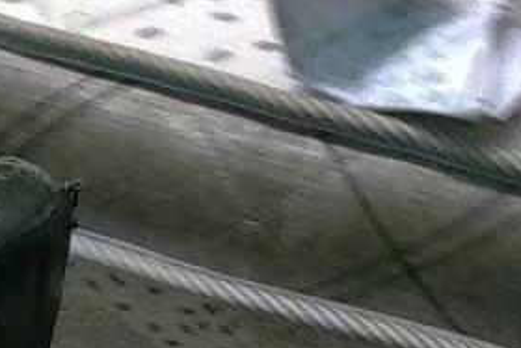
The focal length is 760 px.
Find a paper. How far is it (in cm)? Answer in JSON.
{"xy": [408, 26], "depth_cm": 24.7}
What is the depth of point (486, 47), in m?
0.242
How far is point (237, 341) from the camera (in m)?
0.300
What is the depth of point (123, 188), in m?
0.268
